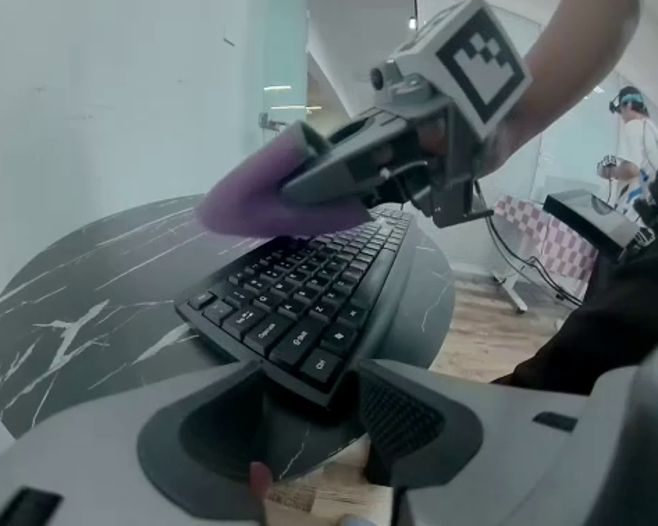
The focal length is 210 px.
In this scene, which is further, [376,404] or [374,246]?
[374,246]

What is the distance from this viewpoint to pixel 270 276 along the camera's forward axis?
0.174 m

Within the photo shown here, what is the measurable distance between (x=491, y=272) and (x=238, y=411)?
223.4 cm

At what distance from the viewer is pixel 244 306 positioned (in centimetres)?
13.5

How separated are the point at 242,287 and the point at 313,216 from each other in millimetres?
81

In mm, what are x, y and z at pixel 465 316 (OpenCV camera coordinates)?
(903, 351, 1246)

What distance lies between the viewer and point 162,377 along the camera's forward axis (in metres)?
0.097

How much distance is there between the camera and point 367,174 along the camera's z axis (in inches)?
5.34

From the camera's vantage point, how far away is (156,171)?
1.727 feet

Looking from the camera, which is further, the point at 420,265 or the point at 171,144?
the point at 171,144

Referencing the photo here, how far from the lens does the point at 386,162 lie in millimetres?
133

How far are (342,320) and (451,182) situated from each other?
11.7 centimetres

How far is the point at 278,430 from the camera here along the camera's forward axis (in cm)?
8.7

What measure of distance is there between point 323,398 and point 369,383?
0.084 ft

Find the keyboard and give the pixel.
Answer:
[295, 299]

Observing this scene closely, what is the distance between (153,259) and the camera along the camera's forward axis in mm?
222

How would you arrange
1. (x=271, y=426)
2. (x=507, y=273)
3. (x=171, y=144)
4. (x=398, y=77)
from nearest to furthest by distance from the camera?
(x=271, y=426), (x=398, y=77), (x=171, y=144), (x=507, y=273)

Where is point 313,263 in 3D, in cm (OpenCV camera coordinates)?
(-1.5, 0.1, 20.1)
